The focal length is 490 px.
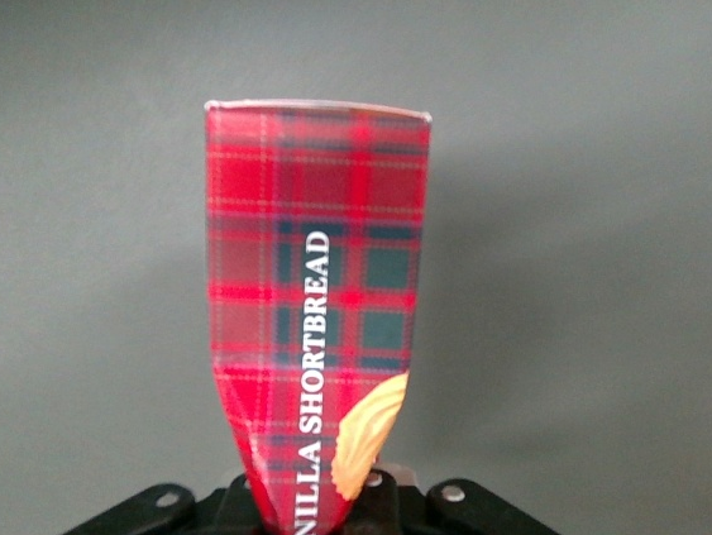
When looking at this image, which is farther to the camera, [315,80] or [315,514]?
[315,80]

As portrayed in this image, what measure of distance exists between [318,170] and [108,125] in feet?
0.959

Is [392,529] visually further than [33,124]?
No

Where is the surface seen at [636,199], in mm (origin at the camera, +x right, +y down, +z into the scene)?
(191, -46, 333)

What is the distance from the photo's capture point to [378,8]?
309mm

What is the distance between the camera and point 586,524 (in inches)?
15.26

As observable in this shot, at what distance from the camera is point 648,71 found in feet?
1.037

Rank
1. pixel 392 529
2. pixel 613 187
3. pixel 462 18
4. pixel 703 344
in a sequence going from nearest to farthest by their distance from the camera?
pixel 392 529 → pixel 462 18 → pixel 613 187 → pixel 703 344

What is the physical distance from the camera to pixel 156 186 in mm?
332

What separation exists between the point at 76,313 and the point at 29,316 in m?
0.035

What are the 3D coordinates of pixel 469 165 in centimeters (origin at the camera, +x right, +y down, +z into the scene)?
(7.6, -6.8, 32.8)

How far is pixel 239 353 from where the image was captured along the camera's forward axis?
93 mm

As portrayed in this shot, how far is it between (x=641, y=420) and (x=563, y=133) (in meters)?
0.224

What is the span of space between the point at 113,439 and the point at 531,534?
1.198 feet

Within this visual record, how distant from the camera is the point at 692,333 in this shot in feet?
1.159

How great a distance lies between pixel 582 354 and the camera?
357mm

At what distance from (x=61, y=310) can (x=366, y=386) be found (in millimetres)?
334

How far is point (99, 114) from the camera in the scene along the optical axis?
32.2 centimetres

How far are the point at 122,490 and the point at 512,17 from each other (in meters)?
0.444

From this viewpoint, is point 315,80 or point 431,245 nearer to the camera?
point 315,80

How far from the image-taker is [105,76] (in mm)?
317

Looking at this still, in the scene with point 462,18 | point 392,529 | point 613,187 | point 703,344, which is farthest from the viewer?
point 703,344

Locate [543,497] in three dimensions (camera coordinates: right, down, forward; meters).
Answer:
(0.148, 0.183, 0.382)
